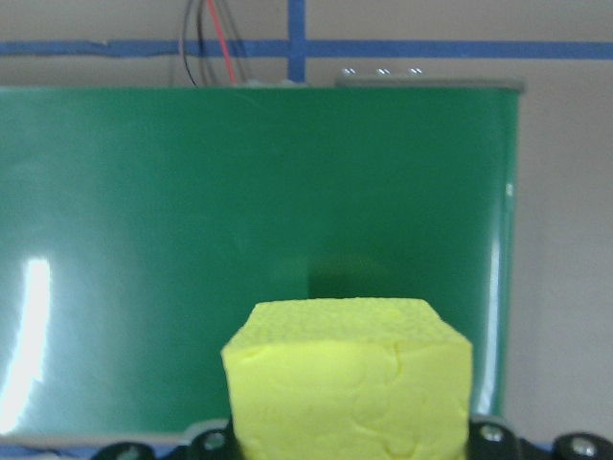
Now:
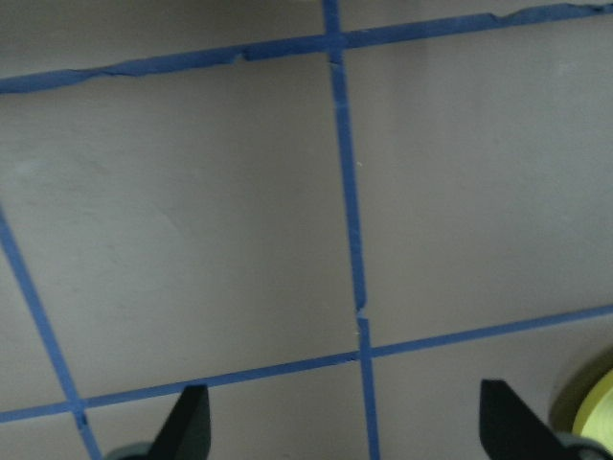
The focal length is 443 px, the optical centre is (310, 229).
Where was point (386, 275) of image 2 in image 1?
out of view
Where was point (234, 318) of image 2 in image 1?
out of view
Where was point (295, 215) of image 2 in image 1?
out of view
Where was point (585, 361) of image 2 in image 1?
out of view
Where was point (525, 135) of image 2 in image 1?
out of view
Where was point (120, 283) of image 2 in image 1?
out of view
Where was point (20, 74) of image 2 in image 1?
out of view
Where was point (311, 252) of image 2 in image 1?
out of view
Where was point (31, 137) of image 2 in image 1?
out of view
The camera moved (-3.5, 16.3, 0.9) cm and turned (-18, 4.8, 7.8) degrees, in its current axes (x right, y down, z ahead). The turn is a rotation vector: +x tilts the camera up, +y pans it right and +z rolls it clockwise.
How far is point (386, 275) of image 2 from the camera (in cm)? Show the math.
Same point in image 1: out of view, so can't triangulate
Depth by eye ~ 35.0 cm
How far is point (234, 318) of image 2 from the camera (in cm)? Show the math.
Same point in image 1: out of view, so can't triangulate
Depth by eye ~ 34.8 cm
